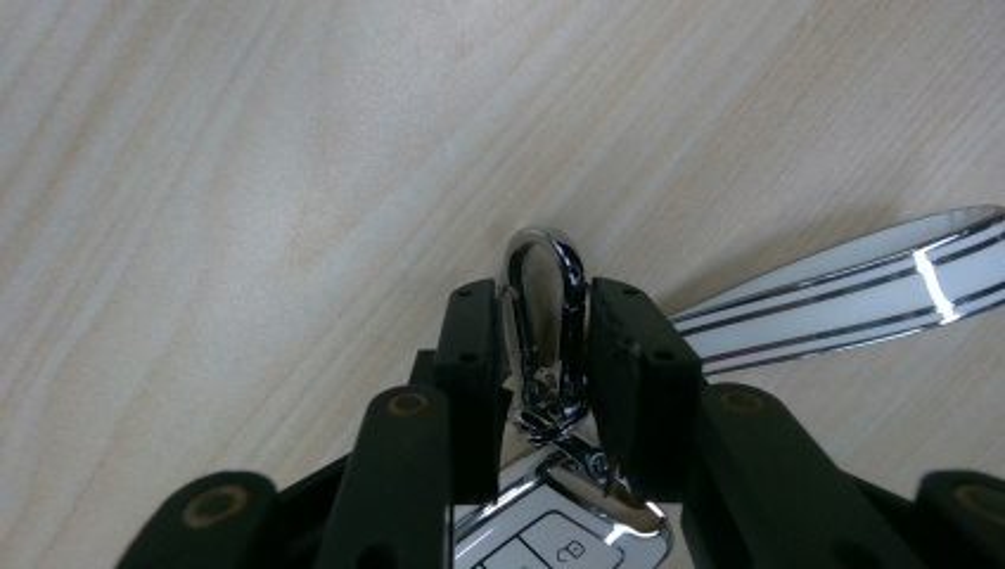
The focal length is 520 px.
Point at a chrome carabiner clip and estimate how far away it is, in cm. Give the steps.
Pixel: (553, 394)
Endpoints: (541, 229), (561, 434)
Size in pixels = √((561 - 541)² + (434 - 229)²) = 206 px
Real size ≈ 4.0 cm
Distance = focal length · real size / size in pixels = 520 · 4.0 / 206 = 10.1 cm
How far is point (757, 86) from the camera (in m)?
0.108
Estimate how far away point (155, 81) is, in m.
0.105
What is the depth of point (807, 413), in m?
0.123
